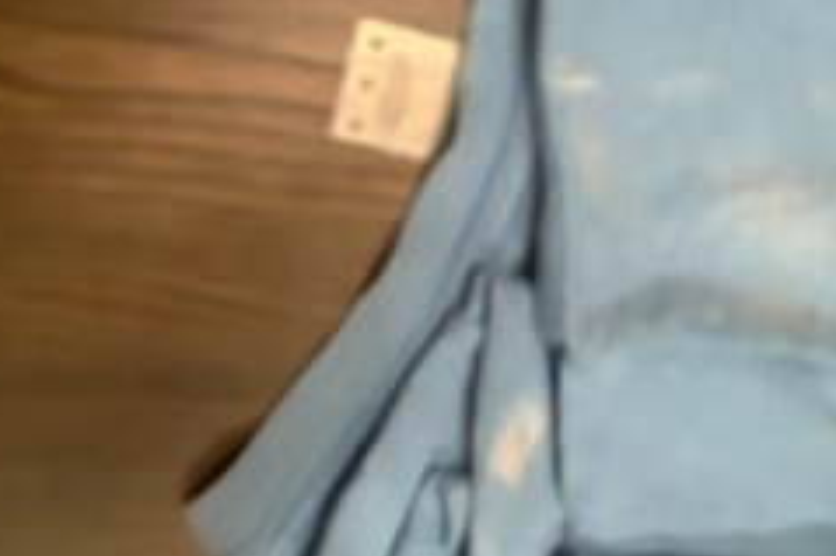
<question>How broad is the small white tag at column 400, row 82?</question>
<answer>~2.3 centimeters</answer>
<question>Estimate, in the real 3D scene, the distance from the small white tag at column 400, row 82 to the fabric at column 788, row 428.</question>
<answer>~13.1 centimeters</answer>
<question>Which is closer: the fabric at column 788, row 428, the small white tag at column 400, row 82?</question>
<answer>The small white tag</answer>
